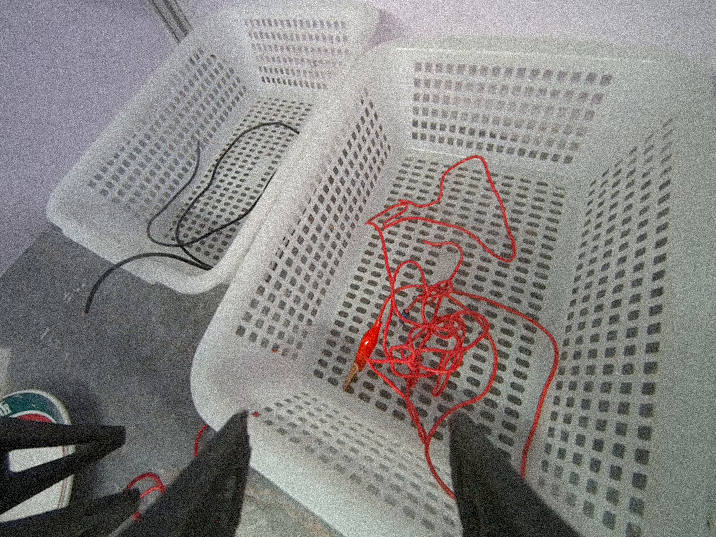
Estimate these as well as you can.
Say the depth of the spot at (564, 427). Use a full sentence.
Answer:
The range from the camera to the spot at (564, 427) is 0.208m.
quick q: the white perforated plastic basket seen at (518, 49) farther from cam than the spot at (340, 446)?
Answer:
Yep.
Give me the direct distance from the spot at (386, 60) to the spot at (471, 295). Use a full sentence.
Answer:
The direct distance between the spot at (386, 60) and the spot at (471, 295) works out to 0.229m.
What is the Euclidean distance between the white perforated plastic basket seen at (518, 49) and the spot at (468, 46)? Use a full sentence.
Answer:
The white perforated plastic basket seen at (518, 49) and the spot at (468, 46) sit about 0.041m from each other.
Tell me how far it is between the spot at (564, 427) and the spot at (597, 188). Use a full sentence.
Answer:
The vector from the spot at (564, 427) to the spot at (597, 188) has a length of 0.191m.
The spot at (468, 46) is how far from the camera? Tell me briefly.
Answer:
The depth of the spot at (468, 46) is 0.268m.
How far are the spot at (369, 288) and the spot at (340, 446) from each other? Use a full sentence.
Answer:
Measured point to point, the spot at (369, 288) and the spot at (340, 446) are 0.141m apart.
